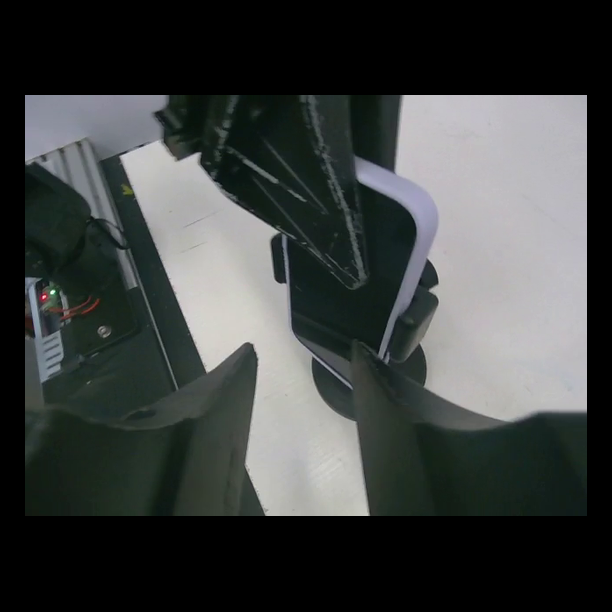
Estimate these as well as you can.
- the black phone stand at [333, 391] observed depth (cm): 32.2
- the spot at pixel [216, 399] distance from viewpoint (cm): 8.6
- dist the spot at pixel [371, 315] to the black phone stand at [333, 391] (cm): 15.3
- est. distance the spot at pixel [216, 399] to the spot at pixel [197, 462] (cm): 1.9
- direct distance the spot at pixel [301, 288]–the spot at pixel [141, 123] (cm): 57.4
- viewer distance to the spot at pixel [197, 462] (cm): 6.9
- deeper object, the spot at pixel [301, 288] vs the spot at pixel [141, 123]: spot at pixel [141, 123]
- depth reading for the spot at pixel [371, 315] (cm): 18.8
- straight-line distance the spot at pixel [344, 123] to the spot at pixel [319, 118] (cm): 1.1
